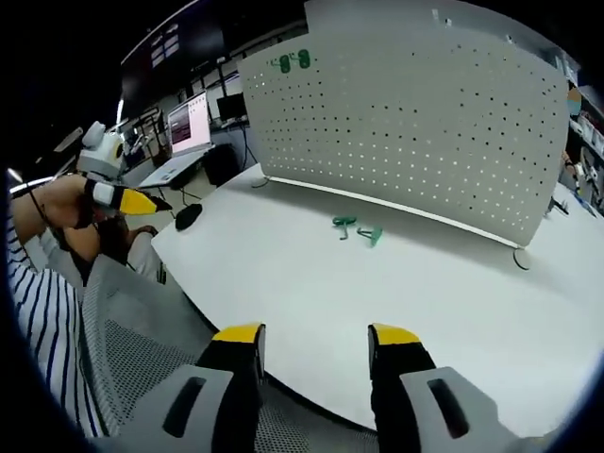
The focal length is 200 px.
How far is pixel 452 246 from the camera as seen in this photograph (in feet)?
0.956

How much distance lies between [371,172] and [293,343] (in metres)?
0.336

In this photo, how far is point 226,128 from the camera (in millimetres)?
2293

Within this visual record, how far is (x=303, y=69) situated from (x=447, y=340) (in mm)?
513

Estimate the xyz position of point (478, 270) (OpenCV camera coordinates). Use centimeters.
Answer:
(27.1, 6.4, 24.2)

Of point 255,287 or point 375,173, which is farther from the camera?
point 375,173

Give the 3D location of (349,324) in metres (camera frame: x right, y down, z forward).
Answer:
(0.045, 0.116, 0.229)

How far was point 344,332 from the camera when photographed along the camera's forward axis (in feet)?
0.723

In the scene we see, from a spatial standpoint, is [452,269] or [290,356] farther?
[452,269]

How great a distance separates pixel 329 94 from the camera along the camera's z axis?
31.7 centimetres

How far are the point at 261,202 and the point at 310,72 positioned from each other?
328mm

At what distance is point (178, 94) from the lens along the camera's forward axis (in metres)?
3.793

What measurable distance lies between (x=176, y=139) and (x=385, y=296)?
1.017 m

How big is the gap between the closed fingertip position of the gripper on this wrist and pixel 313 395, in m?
0.130

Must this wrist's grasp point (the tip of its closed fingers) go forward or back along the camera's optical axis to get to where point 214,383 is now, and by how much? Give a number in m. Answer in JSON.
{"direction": "back", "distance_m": 0.081}

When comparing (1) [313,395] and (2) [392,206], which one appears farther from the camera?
(2) [392,206]

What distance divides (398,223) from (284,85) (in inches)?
14.96

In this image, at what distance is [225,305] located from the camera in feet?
0.885

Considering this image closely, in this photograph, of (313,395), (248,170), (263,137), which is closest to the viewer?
(313,395)

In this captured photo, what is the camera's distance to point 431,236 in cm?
31.9

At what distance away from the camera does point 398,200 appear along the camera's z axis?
0.381 meters

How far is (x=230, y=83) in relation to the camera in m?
3.653

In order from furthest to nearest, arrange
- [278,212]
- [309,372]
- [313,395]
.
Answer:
[278,212] > [309,372] > [313,395]

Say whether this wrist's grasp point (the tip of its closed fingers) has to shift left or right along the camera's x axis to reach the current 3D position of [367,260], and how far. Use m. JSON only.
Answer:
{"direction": "right", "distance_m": 0.073}

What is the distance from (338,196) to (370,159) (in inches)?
4.88

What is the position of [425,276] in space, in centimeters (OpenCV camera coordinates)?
(16.6, 6.8, 26.0)

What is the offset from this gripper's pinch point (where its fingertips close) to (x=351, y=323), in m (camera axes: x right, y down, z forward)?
(0.036, 0.060, 0.101)
